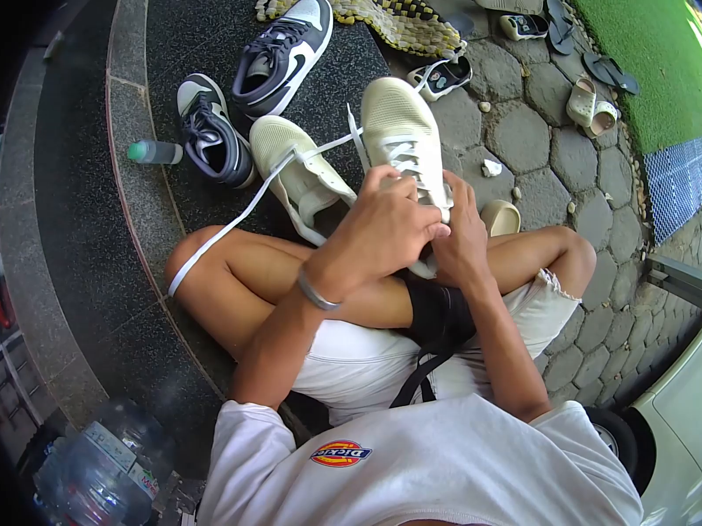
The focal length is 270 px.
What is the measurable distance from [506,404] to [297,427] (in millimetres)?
496

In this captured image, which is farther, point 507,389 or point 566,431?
point 507,389

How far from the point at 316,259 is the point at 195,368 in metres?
0.340

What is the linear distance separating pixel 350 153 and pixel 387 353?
0.337 m

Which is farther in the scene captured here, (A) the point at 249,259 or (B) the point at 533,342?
(B) the point at 533,342

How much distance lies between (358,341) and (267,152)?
0.318 m

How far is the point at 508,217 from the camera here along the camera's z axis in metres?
0.523

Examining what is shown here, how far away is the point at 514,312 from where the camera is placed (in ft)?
1.201

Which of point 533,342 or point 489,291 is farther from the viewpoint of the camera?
point 533,342

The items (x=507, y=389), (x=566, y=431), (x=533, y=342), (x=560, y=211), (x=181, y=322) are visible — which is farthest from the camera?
(x=560, y=211)

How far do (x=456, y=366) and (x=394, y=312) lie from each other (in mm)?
136

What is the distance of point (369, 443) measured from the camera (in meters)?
0.247

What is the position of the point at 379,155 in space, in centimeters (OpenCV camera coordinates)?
(3.4, -13.7, 32.3)

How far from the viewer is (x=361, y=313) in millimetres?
384

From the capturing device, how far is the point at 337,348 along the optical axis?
357mm

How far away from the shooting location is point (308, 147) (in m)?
0.376

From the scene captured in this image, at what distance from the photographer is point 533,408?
0.291 metres

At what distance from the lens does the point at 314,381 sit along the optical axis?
361mm

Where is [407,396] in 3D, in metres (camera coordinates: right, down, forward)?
(0.073, 0.180, 0.329)

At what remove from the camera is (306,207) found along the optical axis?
0.371 metres

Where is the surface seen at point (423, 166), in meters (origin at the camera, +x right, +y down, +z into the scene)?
(0.091, -0.124, 0.322)

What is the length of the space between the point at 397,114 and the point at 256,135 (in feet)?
0.738

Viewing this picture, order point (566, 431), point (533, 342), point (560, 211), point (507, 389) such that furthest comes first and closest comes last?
1. point (560, 211)
2. point (533, 342)
3. point (507, 389)
4. point (566, 431)
